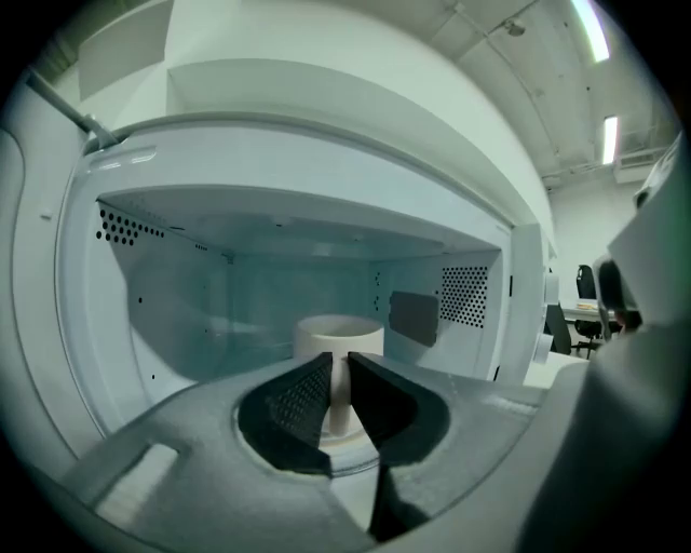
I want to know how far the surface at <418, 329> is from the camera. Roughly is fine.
roughly 0.22 m
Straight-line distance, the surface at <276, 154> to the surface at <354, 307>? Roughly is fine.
roughly 0.33 m
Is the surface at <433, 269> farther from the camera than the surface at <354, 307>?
nope
